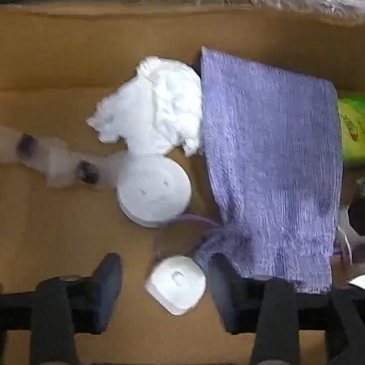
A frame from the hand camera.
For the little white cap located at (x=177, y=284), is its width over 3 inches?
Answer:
no
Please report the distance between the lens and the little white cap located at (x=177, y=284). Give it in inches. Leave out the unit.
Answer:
7.1
